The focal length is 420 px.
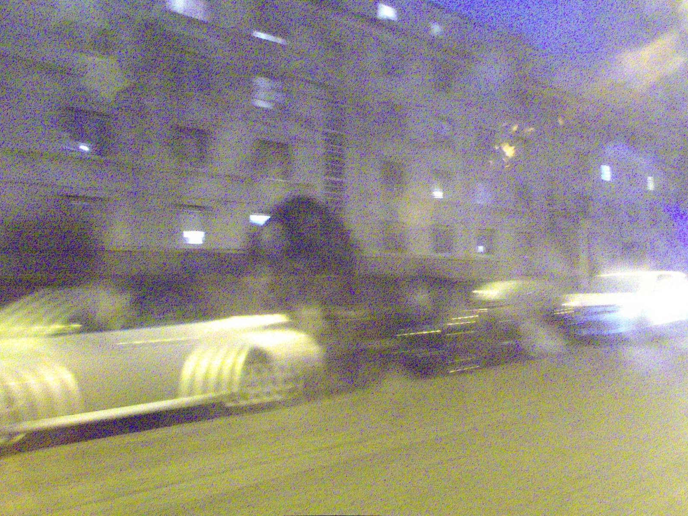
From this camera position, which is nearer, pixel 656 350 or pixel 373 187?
pixel 656 350

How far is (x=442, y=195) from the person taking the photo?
25.1m

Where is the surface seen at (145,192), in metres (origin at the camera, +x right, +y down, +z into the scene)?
(-7.59, -2.40, 16.09)

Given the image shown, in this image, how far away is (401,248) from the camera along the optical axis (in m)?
22.8

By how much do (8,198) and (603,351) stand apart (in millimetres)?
17411

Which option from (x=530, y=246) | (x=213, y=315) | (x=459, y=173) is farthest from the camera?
(x=530, y=246)

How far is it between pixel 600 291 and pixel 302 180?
44.0 ft

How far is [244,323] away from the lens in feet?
14.9

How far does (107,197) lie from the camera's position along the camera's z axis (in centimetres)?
1546

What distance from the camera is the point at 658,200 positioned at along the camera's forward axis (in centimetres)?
3803

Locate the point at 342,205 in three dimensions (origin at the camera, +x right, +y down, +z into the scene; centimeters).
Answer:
(-7, -251, 2121)

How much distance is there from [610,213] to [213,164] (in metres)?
31.3

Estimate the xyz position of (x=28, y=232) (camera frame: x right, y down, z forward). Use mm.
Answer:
(-7789, -604, 10336)

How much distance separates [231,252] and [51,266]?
752cm

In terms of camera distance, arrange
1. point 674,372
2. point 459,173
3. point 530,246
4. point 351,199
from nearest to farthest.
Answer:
point 674,372
point 351,199
point 459,173
point 530,246

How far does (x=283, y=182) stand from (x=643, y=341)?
47.4ft

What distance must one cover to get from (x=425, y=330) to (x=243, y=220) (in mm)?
13362

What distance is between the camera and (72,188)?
1487 centimetres

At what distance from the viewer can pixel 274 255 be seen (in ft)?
42.2

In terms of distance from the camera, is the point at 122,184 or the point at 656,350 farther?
the point at 122,184

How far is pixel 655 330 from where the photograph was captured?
10591mm

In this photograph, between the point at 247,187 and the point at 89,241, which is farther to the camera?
the point at 247,187

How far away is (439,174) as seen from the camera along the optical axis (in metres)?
24.6
